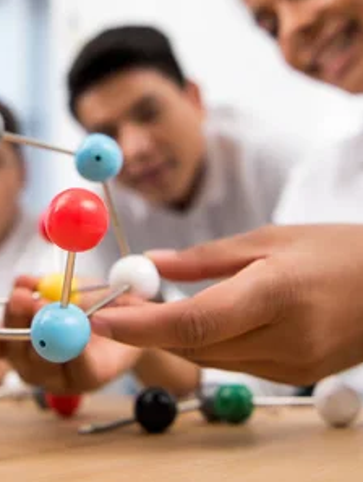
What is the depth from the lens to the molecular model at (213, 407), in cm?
41.6
